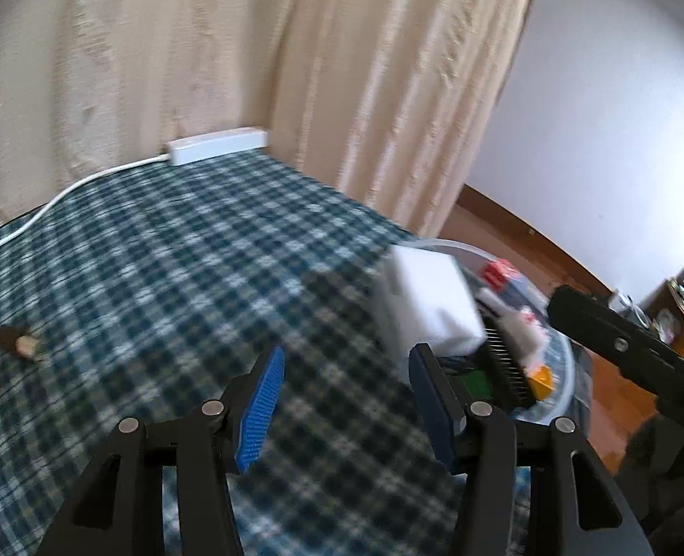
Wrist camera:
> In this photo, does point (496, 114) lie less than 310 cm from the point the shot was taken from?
Yes
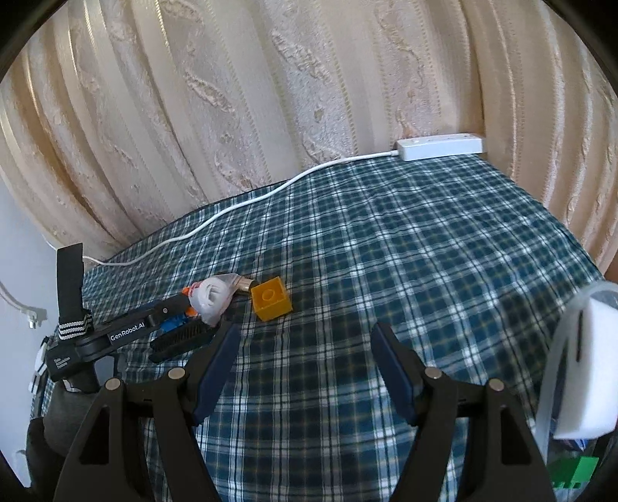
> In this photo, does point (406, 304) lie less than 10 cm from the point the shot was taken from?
No
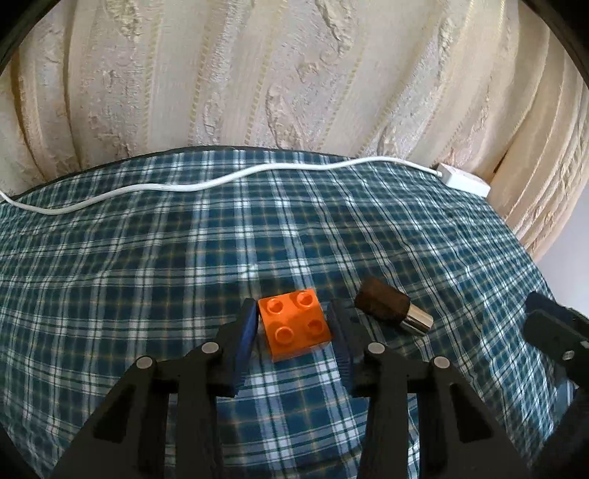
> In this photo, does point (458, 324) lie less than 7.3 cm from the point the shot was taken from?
No
